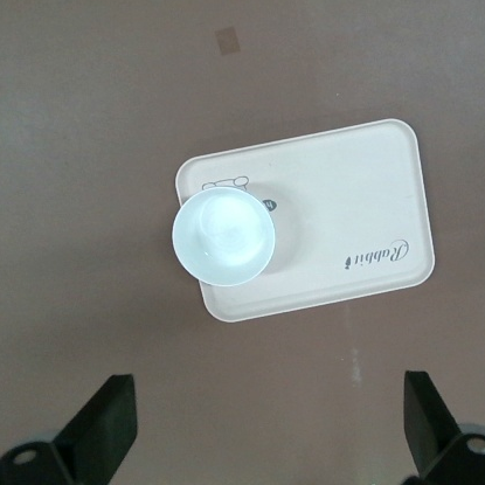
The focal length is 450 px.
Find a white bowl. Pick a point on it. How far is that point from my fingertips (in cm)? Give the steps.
Where the fingertips would meet: pixel (272, 380), depth ≈ 16.4 cm
White bowl: pixel (222, 228), depth ≈ 56.7 cm
Ahead = object depth - fingertip depth = 56.7 - 16.4 = 40.3 cm
Right of the fingertips ≈ -8.7 cm
Down from the fingertips ≈ -3.9 cm
Distance = √(ahead² + right² + down²) = √(40.3² + (-8.7)² + (-3.9)²) = 41.4 cm
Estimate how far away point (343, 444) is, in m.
0.639
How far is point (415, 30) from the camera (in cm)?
54.9
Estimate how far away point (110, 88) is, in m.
0.549
